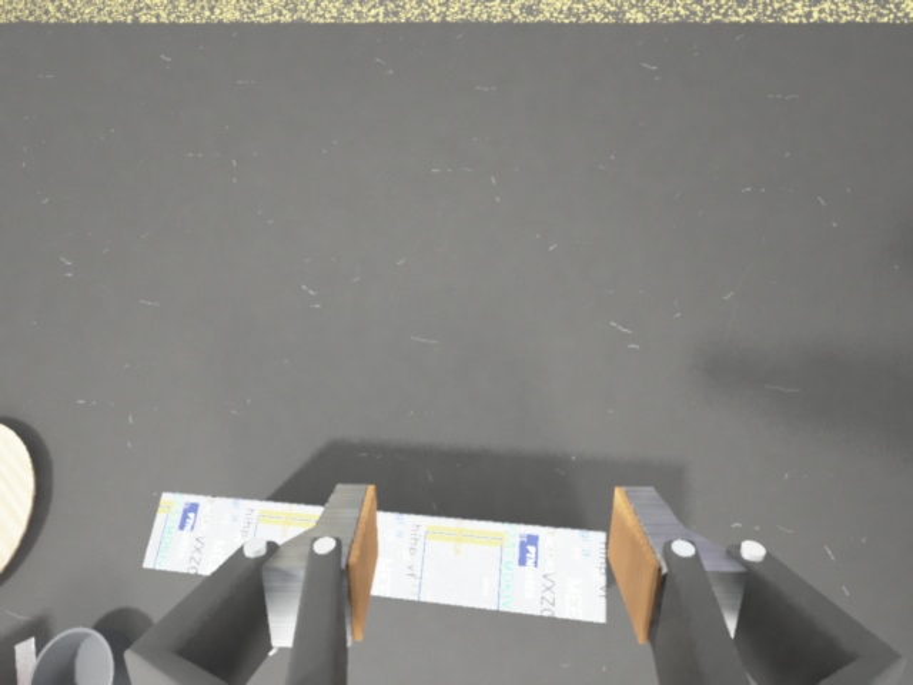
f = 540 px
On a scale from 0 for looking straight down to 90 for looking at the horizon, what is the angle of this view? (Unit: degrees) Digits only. 23
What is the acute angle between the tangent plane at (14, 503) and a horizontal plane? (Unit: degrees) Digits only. 0
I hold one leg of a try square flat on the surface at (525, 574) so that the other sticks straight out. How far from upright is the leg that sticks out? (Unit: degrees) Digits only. 0
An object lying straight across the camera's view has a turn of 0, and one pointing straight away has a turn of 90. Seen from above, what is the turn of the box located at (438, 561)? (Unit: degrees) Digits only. 5
